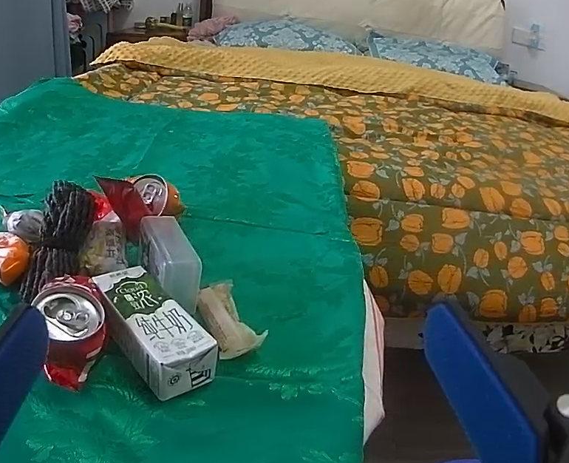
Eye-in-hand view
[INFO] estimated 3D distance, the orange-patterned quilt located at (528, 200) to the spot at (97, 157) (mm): 730
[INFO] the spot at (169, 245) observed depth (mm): 375
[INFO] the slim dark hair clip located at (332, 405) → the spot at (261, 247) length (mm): Not in frame
